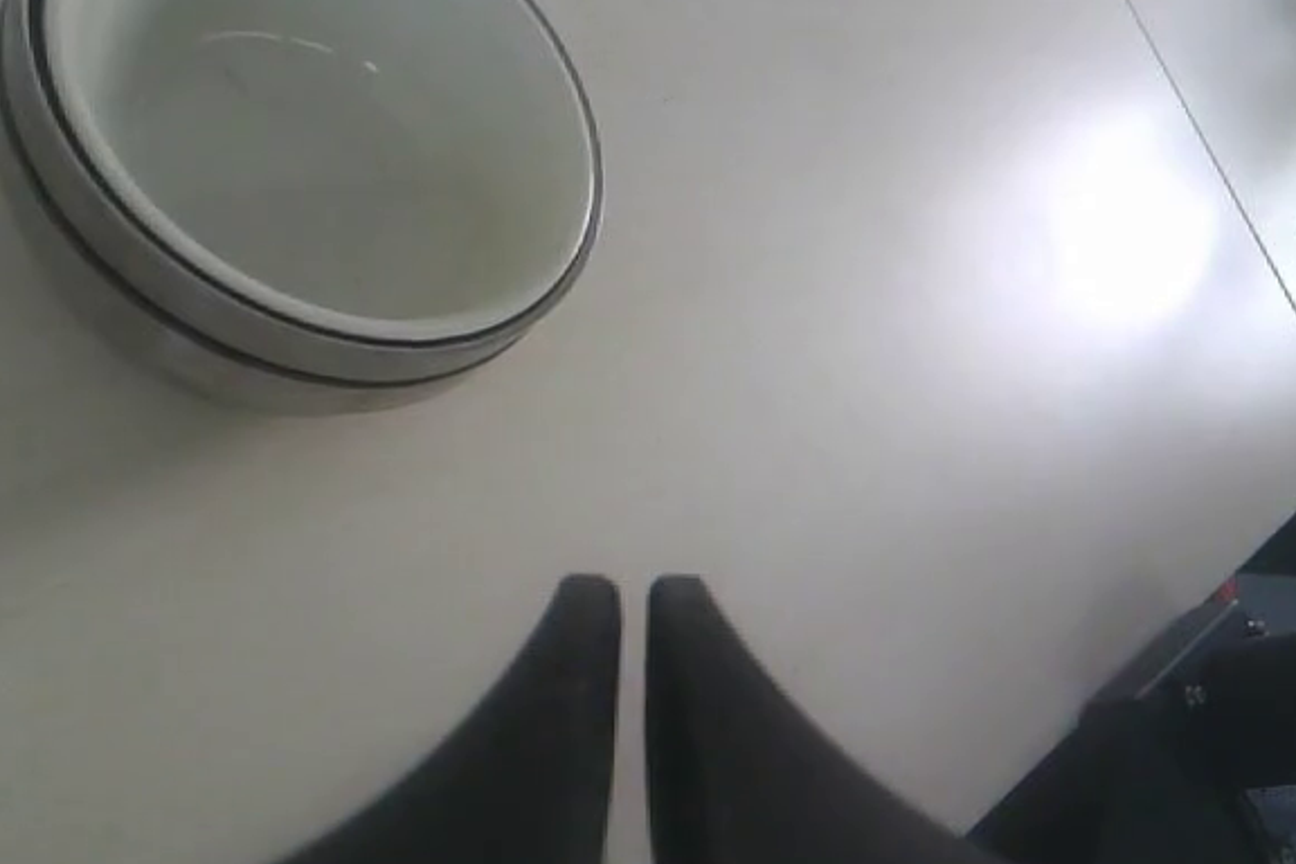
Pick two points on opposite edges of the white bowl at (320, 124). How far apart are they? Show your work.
Real span ≈ 13.4 cm
Edge pixels: (21, 153), (597, 153)
Span in the image = 597 - 21 = 576 px
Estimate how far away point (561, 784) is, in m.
0.08
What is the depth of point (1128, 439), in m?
0.54
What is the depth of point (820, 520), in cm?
40.7
